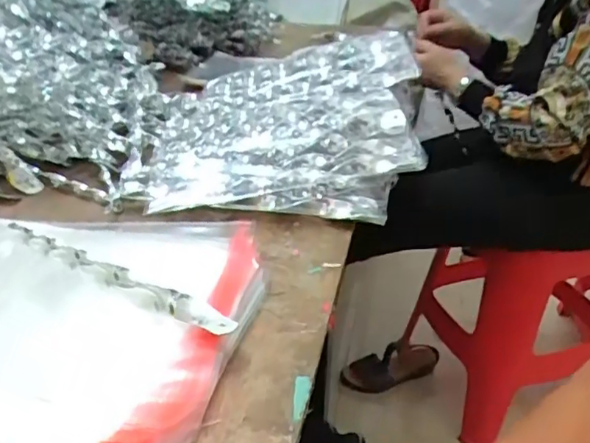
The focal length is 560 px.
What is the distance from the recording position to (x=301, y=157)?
0.64 m

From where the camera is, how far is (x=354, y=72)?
0.76 metres

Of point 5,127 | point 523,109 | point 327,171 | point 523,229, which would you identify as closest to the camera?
point 327,171

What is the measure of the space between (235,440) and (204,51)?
1.01 m

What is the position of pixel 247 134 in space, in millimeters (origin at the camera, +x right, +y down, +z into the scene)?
(-57, -104, 666)

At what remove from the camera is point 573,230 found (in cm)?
106.2

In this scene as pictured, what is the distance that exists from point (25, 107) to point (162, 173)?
0.21 meters

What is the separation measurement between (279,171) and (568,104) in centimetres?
55.1

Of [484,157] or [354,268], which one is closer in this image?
[484,157]

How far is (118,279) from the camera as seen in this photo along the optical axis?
0.49m

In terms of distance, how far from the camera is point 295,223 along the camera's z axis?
61.8cm

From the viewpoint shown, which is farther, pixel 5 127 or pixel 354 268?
pixel 354 268

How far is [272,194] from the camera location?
2.041 ft

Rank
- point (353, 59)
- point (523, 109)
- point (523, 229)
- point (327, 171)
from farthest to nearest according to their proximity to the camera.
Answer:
point (523, 229), point (523, 109), point (353, 59), point (327, 171)

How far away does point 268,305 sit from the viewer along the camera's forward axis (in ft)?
1.62

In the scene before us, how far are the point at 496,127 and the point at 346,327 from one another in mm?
836

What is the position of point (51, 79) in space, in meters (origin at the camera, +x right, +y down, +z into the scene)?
(-0.306, -0.179, 0.702)

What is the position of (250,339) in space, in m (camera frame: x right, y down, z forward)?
(-0.036, 0.096, 0.456)

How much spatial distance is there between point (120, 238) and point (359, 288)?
1067mm

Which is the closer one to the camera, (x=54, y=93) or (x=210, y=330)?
(x=210, y=330)

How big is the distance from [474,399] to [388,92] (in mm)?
846

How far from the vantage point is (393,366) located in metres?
1.42

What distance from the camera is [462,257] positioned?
147.9 cm
